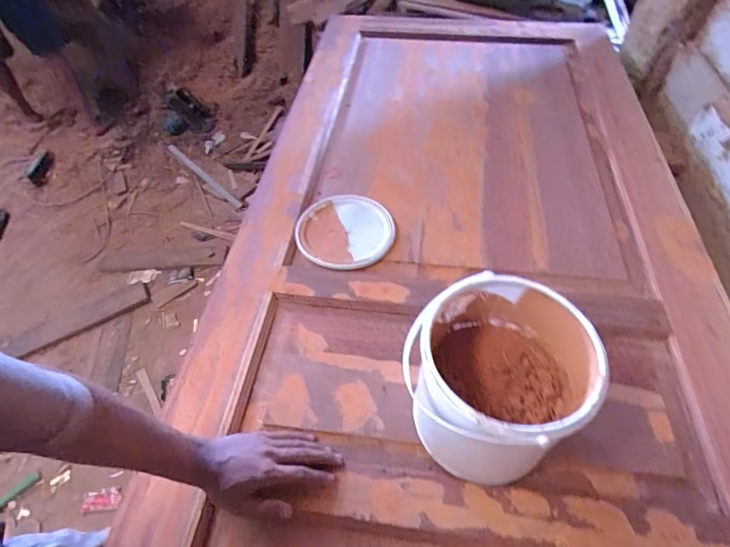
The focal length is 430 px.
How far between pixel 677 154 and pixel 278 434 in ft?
3.799

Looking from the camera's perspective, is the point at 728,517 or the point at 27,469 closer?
the point at 728,517

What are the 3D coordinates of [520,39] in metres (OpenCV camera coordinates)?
(0.459, -0.693, 1.276)

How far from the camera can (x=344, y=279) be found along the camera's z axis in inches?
28.77

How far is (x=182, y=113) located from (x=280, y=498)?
2.574m

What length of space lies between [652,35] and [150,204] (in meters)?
2.119

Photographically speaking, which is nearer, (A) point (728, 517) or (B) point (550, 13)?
(A) point (728, 517)

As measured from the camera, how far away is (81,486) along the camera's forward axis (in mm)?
1377

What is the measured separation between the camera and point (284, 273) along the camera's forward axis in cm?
73.8

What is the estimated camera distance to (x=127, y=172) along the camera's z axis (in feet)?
7.850

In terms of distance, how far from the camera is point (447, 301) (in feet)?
1.608

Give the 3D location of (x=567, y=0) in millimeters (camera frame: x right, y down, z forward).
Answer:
(788, -1064, 1678)

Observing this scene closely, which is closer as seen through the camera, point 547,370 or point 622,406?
point 547,370

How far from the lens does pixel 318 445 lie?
0.559 meters

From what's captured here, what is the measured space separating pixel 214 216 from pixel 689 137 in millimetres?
1826

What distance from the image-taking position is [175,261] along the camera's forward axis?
1.947 metres

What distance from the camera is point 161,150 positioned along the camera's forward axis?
2.433 m

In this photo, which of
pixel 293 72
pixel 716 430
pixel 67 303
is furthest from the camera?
pixel 293 72

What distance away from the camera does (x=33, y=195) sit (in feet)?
7.686

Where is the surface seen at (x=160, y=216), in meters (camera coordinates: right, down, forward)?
(-1.012, -0.280, 2.134)

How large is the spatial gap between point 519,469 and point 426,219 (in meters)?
0.453

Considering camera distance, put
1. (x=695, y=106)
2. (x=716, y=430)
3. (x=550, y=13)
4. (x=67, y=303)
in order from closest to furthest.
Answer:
(x=716, y=430) → (x=695, y=106) → (x=550, y=13) → (x=67, y=303)

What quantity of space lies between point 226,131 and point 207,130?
136 mm
